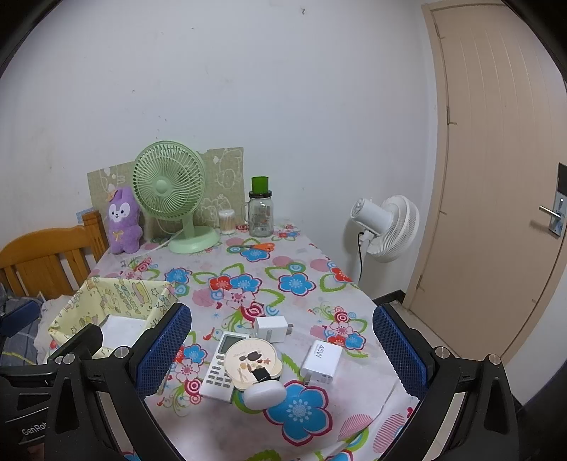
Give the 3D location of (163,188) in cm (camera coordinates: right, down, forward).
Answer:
(-28.5, -13.2, 46.1)

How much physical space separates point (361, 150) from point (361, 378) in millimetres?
849

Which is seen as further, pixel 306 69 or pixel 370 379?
pixel 306 69

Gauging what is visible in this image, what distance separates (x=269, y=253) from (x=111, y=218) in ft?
1.745

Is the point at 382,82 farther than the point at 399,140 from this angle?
No

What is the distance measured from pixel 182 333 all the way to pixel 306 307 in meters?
0.328

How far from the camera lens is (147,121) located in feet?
1.755

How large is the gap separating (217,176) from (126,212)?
332 millimetres

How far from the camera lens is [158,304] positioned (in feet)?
0.856

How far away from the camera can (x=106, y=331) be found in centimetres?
28.7

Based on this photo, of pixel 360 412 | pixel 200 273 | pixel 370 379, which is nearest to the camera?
pixel 360 412

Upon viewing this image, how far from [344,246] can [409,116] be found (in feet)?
2.486

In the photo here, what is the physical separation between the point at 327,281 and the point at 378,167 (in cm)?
68.6

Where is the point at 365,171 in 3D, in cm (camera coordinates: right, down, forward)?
(36.6, -31.5, 87.5)

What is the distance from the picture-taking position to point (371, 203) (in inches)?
30.15

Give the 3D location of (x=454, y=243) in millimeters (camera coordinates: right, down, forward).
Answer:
(937, 3, 916)

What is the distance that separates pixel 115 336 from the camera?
283 mm

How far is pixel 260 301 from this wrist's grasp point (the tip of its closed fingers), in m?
0.298

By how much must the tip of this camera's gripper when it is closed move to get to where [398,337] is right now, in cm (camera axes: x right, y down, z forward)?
(4.9, 0.4, -5.1)

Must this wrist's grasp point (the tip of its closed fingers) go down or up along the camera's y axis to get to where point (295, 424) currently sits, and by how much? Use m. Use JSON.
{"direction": "down", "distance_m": 0.183}

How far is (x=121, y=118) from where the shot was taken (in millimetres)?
491

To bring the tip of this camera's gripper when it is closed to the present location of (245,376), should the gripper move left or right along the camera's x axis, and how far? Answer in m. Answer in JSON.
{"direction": "left", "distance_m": 0.046}

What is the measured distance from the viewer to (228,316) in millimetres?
374

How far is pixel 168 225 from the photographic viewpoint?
703mm

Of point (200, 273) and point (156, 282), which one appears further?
point (200, 273)

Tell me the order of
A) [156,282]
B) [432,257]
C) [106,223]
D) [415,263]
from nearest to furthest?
1. [156,282]
2. [106,223]
3. [432,257]
4. [415,263]

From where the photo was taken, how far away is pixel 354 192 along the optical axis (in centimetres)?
90.2
